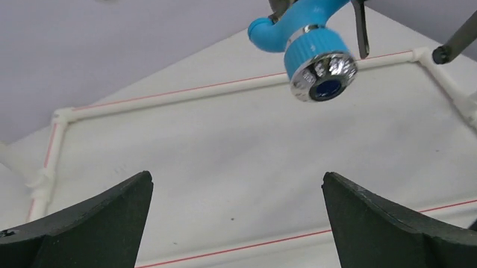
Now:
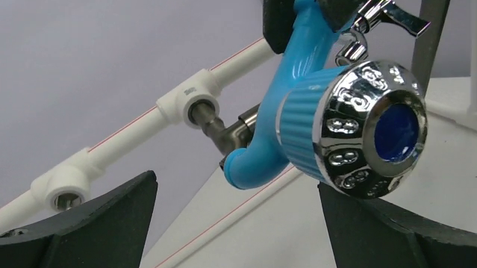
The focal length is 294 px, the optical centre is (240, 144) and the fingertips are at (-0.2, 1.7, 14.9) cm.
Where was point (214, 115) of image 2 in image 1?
out of view
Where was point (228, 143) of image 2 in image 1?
[282, 1]
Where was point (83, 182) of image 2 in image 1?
out of view
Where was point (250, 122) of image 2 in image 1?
out of view
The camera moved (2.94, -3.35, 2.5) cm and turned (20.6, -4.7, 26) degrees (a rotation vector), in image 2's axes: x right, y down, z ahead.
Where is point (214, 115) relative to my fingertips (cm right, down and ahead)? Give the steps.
In image 1: out of view, so can't triangulate
Depth by eye ≈ 27.1 cm
Right of the camera = (x - centre x) * depth / focal length = (214 - 240) * 27.1 / 294 = -2.4 cm
Down from the camera = (y - centre y) * depth / focal length = (115 - 144) * 27.1 / 294 = -2.7 cm
From the fingertips = (right, down, depth) - fingertips = (-2.4, -2.7, 27.1) - (-0.2, 1.7, 14.9) = (-2.2, -4.4, 12.2) cm
Between the fingers? no
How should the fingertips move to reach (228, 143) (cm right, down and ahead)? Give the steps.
In image 1: (282, 1)
Lens distortion: small
With the camera's turn undone = (282, 1) rotated by (-20.6, 4.7, -26) degrees = (262, 104)
Disparity in y = 104 - 143 = -39 px
Pixels from centre = 104 - 144 = -40 px
Depth = (focal length * move down - pixels from centre * move ahead) / disparity = (294 * (-3.35) - (-40) * 2.5) / (-39) = (-984.9 - (-100)) / (-39) = -884.9 / (-39) = 22.7 cm
Right of the camera = (x - centre x) * depth / focal length = (228 - 240) * 22.7 / 294 = -0.9 cm
Down from the camera = (y - centre y) * depth / focal length = (143 - 144) * 22.7 / 294 = -0.1 cm
From the fingertips = (right, down, depth) - fingertips = (-0.9, -0.1, 22.7) - (-0.2, 1.7, 14.9) = (-0.7, -1.8, 7.8) cm
Between the fingers? no
